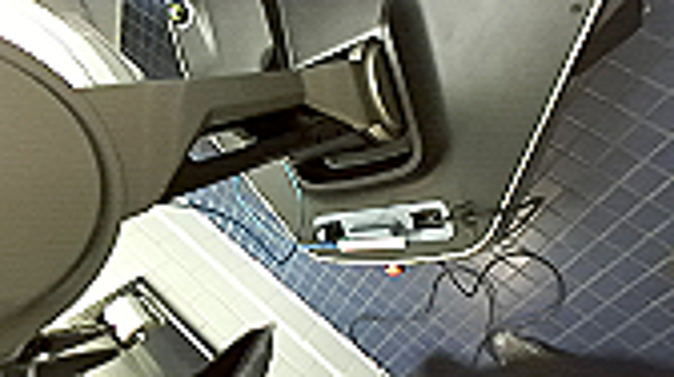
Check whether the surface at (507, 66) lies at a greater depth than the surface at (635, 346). No.
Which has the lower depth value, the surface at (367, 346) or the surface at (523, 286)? The surface at (523, 286).
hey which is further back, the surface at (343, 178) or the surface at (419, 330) The surface at (419, 330).
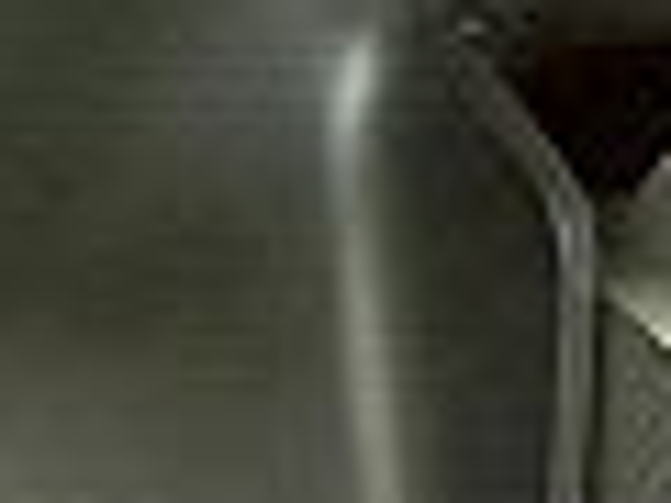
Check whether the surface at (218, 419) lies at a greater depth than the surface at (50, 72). Yes.
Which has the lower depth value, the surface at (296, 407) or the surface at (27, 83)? The surface at (27, 83).
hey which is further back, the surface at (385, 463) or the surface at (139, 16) The surface at (385, 463).
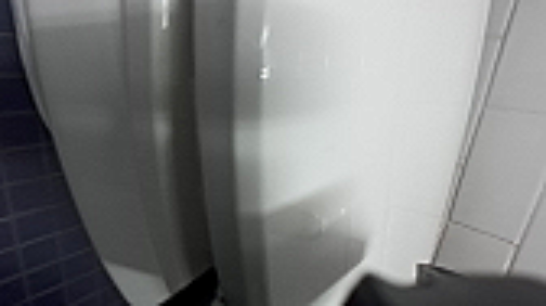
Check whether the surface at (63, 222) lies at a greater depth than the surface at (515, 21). Yes.
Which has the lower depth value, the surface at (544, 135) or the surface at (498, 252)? The surface at (544, 135).
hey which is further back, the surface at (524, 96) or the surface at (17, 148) The surface at (17, 148).
